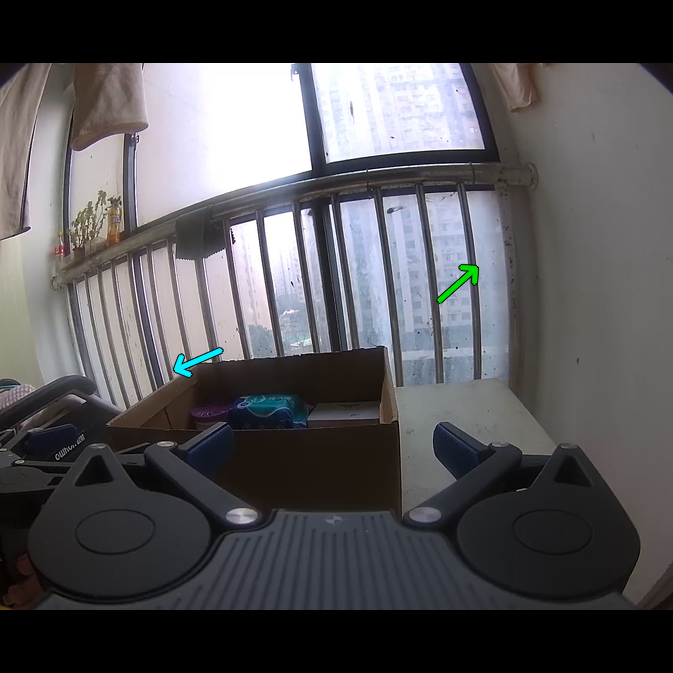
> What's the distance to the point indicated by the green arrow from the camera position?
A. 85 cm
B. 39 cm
A
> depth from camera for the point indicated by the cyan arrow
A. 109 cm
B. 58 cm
A
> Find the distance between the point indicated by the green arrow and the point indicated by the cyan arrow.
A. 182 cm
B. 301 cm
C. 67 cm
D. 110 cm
D
